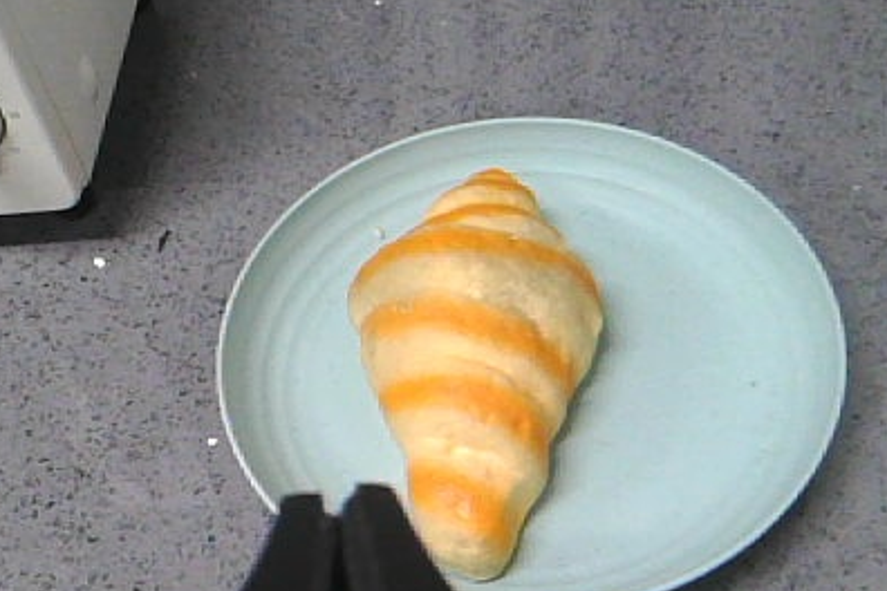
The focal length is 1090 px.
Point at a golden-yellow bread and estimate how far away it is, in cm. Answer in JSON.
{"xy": [473, 310], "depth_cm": 33.7}
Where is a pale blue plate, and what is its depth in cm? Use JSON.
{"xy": [704, 419], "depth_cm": 35.0}
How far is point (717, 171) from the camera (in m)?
0.387
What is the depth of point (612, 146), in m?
0.409
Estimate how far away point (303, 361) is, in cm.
38.9
